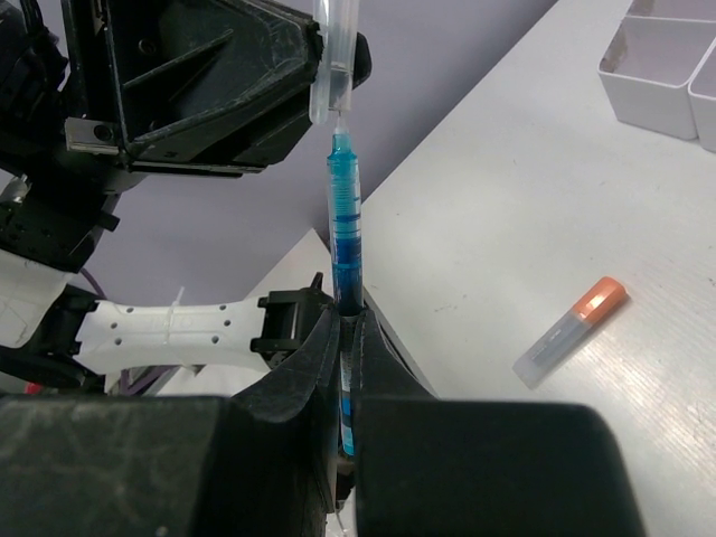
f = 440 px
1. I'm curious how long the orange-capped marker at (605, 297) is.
It's about 0.117 meters long.
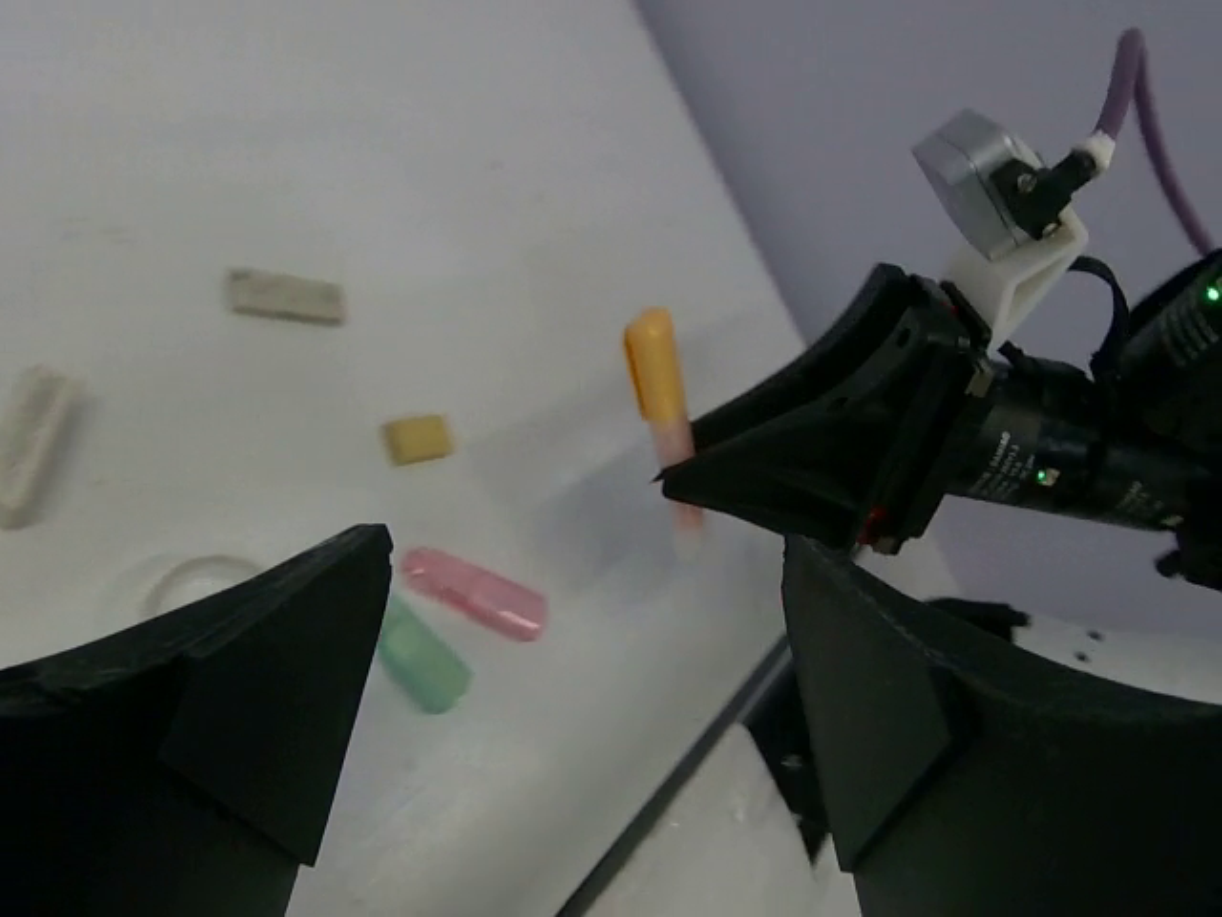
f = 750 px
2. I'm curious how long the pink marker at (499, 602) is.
It's about 0.086 meters long.
